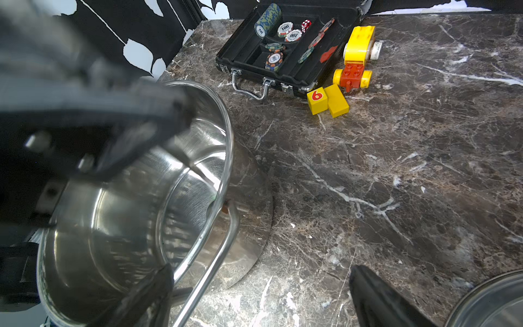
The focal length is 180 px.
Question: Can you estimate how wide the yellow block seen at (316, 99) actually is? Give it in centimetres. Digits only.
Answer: 3.3

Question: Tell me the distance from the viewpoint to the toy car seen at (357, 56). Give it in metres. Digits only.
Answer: 0.302

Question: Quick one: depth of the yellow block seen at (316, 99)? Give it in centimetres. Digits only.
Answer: 32.9

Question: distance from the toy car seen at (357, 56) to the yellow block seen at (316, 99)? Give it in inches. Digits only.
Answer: 3.4

